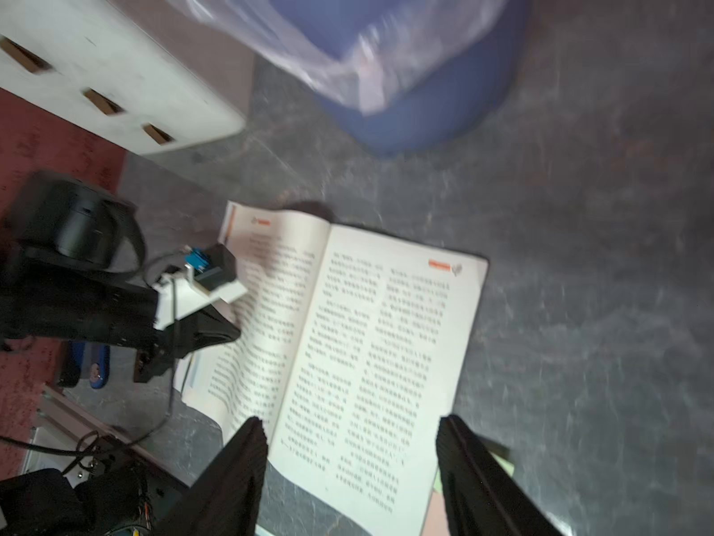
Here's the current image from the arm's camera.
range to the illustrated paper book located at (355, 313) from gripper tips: 23 centimetres
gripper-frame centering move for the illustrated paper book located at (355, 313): 1 centimetre right, 10 centimetres down
